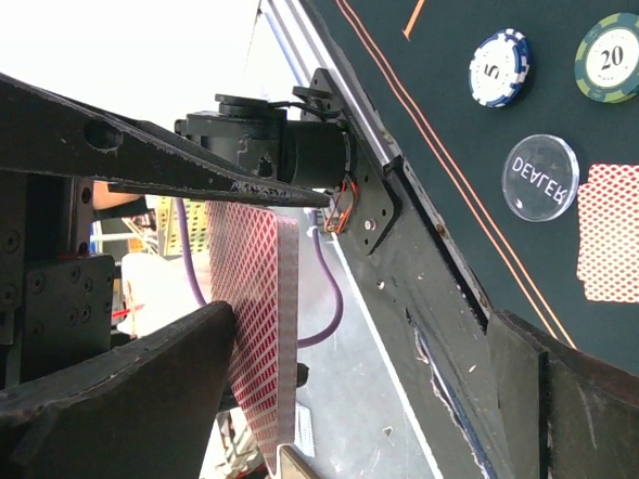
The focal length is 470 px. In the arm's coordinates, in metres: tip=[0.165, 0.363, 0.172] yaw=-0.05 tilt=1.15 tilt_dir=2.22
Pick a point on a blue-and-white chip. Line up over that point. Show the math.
Blue-and-white chip: pixel (502, 59)
Where the gripper would land: (621, 273)
Gap right in the picture ≈ -0.067 m
Gap up in the picture ≈ 0.121 m
Picture right, in the arm's axes = (cos(yaw), sin(yaw)) = (cos(-0.05), sin(-0.05)) = (0.999, -0.050)
Picture up, in the arm's axes = (-sin(yaw), cos(yaw)) = (0.050, 0.999)
Move = gap right × picture right + gap up × picture up = -0.067 × (0.999, -0.050) + 0.121 × (0.050, 0.999) = (-0.061, 0.124) m
Target = tip + move = (0.165, 0.363) + (-0.061, 0.124) = (0.104, 0.487) m
Distance to move = √((-0.061)² + 0.124²) = 0.138 m
Lined up before moving (within 0.02 m)? 0.138 ≥ 0.02, so no
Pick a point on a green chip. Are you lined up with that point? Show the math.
Green chip: pixel (617, 59)
Where the gripper would land: (621, 273)
Gap right in the picture ≈ 0.000 m
Gap up in the picture ≈ 0.104 m
Picture right, in the arm's axes = (cos(yaw), sin(yaw)) = (cos(-0.05), sin(-0.05)) = (0.999, -0.050)
Picture up, in the arm's axes = (-sin(yaw), cos(yaw)) = (0.050, 0.999)
Move = gap right × picture right + gap up × picture up = 0.000 × (0.999, -0.050) + 0.104 × (0.050, 0.999) = (0.005, 0.104) m
Target = tip + move = (0.165, 0.363) + (0.005, 0.104) = (0.170, 0.467) m
Distance to move = √(0.005² + 0.104²) = 0.104 m
Lined up (within 0.02 m)? 0.104 ≥ 0.02, so no
